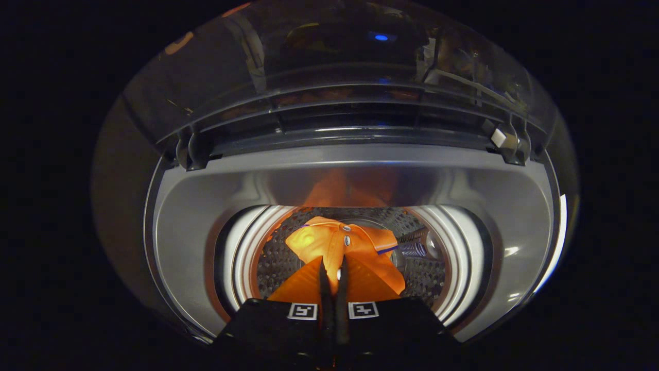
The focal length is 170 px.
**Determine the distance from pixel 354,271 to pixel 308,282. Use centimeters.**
~3.6cm

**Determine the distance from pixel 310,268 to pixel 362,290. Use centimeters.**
~5.1cm

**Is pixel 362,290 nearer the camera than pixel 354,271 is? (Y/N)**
Y

